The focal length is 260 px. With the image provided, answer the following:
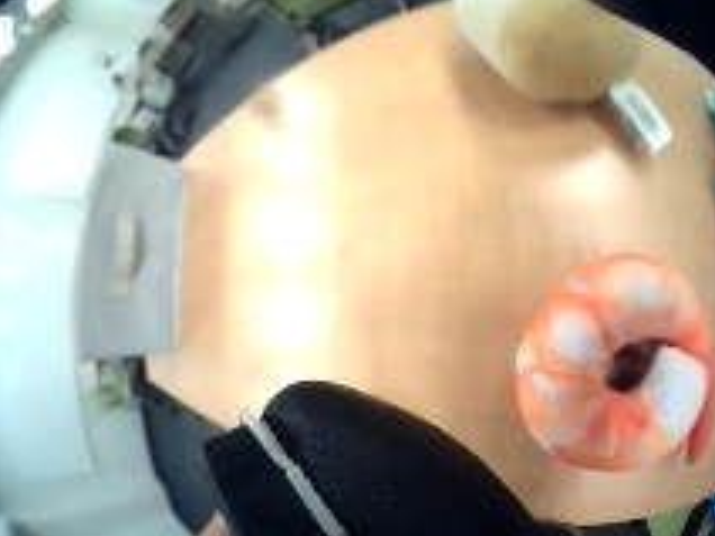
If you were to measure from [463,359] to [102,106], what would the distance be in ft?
12.79

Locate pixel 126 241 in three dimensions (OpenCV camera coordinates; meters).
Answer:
(-0.314, -0.041, 0.272)

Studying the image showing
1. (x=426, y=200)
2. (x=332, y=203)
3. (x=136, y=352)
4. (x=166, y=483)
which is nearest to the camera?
(x=426, y=200)

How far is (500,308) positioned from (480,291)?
0.02 meters

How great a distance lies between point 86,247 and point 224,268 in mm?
202

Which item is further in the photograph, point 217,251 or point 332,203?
point 217,251

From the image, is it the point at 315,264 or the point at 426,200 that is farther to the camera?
the point at 315,264

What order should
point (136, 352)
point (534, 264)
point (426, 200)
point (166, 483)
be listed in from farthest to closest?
point (166, 483) > point (136, 352) > point (426, 200) > point (534, 264)

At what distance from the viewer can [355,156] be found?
0.707ft

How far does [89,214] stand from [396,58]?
41.5 cm

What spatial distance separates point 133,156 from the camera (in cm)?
29.2

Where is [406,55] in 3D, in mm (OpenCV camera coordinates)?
(52, -194, 200)

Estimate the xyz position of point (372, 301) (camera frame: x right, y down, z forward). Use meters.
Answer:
(0.012, 0.025, 0.196)

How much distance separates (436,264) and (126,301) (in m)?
0.38

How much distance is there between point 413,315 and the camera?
18.1 centimetres

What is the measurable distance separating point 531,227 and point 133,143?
2.96 metres

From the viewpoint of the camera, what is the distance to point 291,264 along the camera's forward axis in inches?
9.35

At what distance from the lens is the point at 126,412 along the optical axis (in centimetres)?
168.1

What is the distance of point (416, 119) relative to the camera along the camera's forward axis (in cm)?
19.2

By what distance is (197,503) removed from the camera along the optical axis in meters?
1.33

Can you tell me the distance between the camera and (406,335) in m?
0.18

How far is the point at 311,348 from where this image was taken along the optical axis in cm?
21.7

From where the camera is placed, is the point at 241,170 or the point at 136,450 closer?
the point at 241,170
